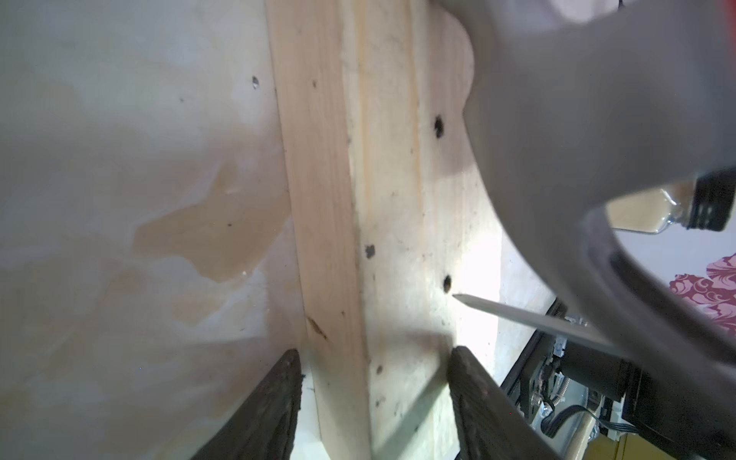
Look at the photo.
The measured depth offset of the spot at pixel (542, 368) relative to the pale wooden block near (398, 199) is 22 centimeters.
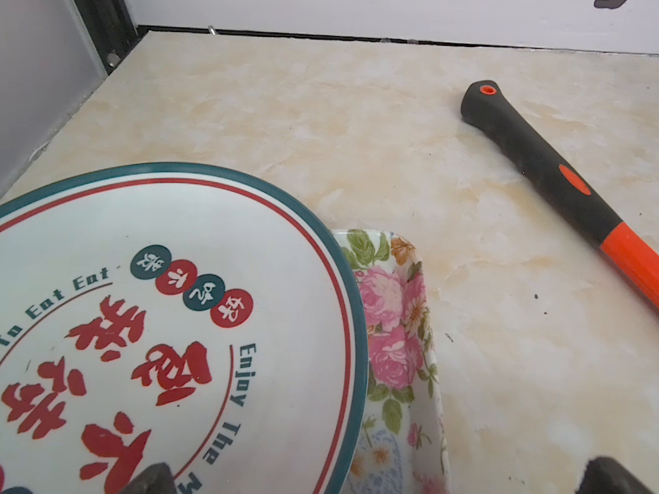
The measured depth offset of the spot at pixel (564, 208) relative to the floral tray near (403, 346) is 5 centimeters.
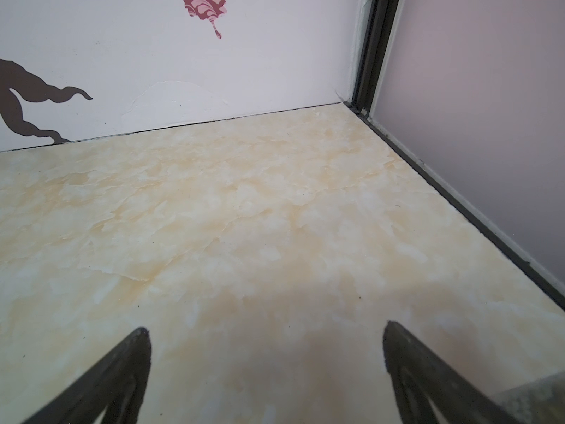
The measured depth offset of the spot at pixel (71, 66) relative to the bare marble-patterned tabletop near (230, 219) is 9 centimeters.
